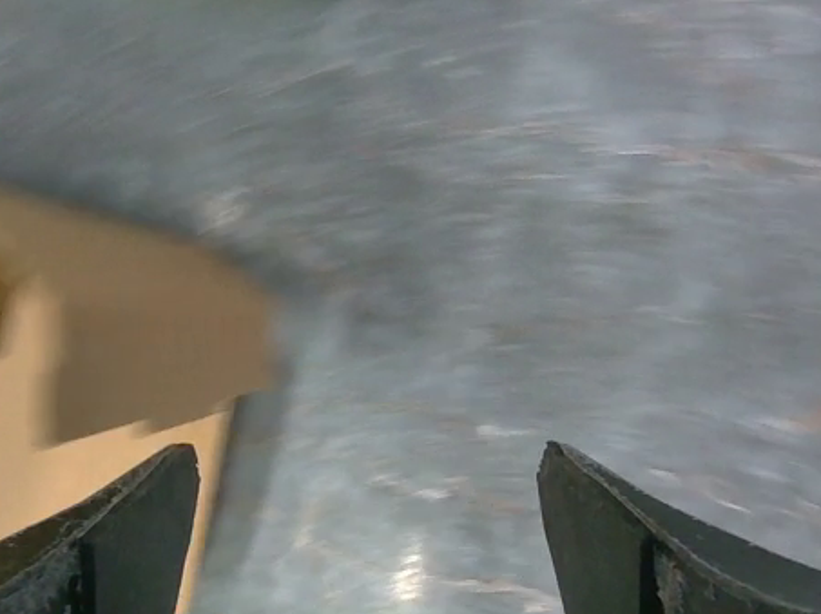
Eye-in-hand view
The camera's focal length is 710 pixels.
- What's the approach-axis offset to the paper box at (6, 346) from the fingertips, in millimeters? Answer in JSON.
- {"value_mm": 129}
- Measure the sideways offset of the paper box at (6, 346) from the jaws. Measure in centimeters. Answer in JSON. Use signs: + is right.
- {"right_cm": -16.0}
